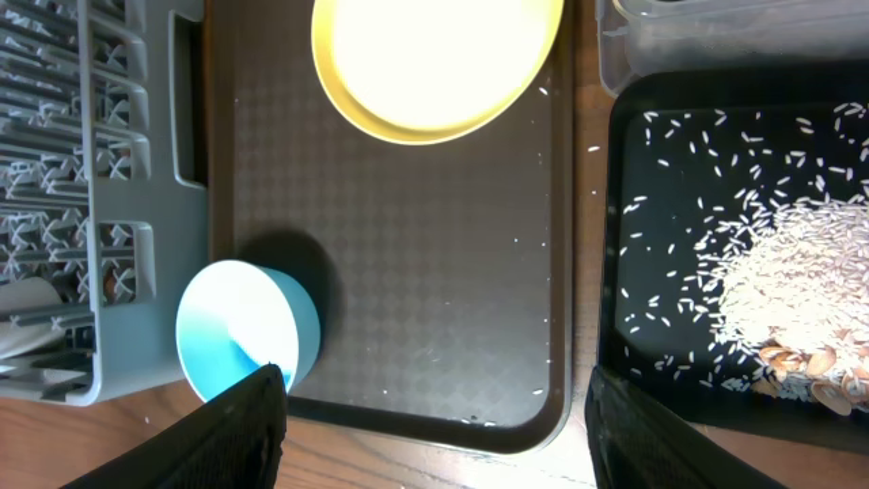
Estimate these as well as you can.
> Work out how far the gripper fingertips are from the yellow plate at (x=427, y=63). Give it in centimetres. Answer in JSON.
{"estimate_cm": 28.0}
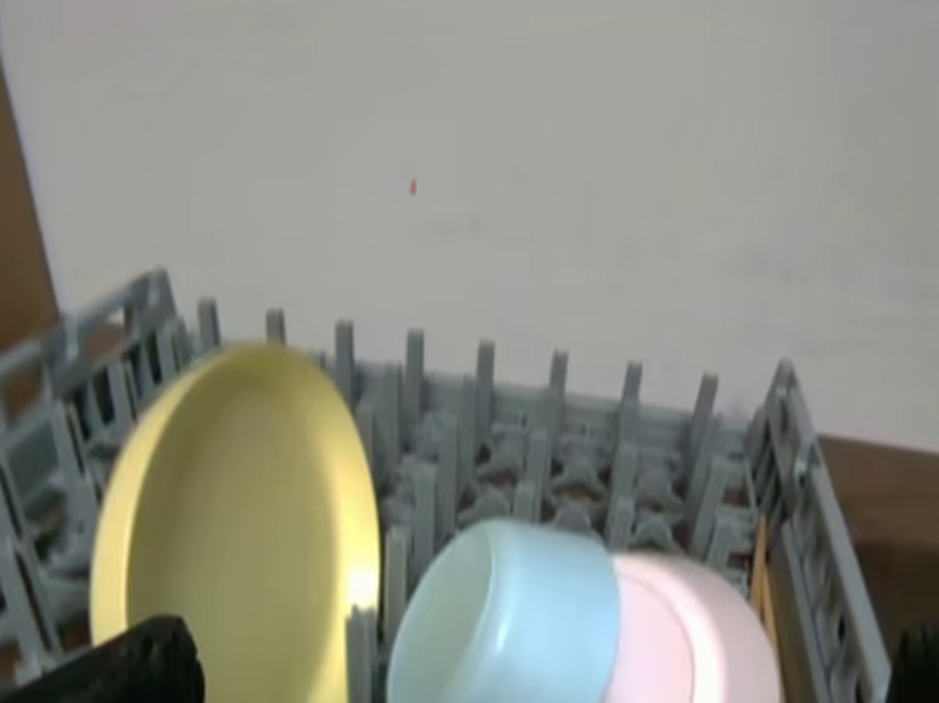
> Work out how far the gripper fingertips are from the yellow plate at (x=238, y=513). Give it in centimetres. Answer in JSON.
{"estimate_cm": 25.6}
